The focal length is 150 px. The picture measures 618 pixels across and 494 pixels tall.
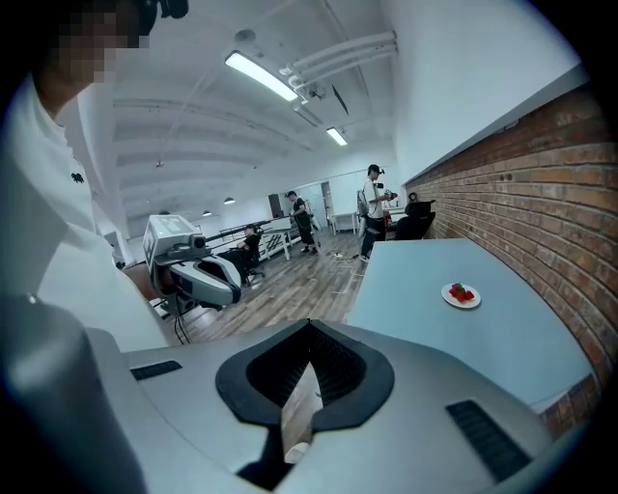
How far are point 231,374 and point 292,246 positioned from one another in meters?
4.461

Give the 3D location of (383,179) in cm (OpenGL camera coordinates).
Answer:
(229.4, 212.6, -405.4)

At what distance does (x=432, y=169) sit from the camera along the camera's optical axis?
1404 mm

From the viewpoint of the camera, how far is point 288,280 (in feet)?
7.946

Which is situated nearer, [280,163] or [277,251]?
[277,251]

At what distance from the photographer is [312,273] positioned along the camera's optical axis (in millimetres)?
2469

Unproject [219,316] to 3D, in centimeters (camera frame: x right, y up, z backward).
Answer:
(-127.2, -97.2, -173.4)

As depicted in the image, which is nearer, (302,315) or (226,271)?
(226,271)

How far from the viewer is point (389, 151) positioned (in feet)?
12.117

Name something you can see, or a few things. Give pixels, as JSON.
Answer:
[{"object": "plate", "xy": [470, 304]}]

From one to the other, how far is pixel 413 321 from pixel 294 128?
181.05 inches

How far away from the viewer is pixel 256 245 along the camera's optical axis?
257.3 cm

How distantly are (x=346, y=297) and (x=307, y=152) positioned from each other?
5060 millimetres

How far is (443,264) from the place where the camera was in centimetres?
61.3

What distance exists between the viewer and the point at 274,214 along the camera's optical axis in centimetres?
489.7

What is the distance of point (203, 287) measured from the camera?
153 mm

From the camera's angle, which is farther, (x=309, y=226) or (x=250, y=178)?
(x=250, y=178)

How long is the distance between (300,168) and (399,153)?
3.326m
